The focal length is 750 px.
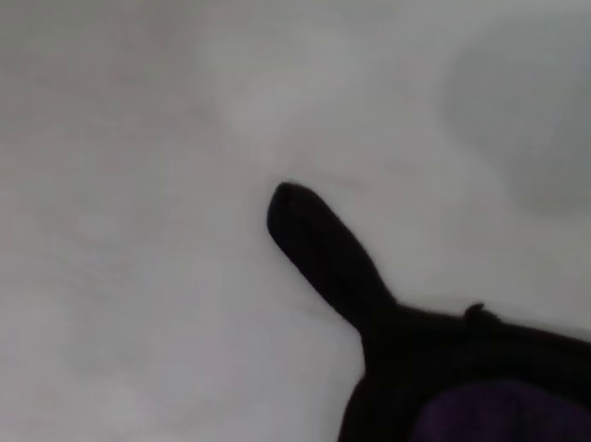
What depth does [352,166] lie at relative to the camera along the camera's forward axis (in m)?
0.216

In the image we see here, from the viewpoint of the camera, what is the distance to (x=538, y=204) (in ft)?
0.707

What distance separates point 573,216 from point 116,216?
0.429 feet

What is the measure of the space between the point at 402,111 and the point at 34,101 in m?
0.106

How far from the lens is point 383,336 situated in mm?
213

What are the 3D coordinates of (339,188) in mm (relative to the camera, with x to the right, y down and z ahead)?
(13, -9, 216)

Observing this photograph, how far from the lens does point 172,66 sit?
0.715ft

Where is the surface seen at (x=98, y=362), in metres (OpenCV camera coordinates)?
(-0.055, 0.040, 0.212)

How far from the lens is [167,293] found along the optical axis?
21.4 cm

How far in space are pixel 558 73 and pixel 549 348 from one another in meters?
0.080

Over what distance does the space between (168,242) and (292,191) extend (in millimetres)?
38

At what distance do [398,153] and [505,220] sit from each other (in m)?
0.036

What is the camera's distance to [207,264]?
0.703 ft

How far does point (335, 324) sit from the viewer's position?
8.40 inches

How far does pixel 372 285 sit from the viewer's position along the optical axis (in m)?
0.213

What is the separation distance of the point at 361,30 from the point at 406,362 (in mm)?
97

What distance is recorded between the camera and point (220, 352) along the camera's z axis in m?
0.212

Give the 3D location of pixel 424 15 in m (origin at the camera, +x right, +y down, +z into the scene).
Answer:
(0.038, -0.060, 0.219)
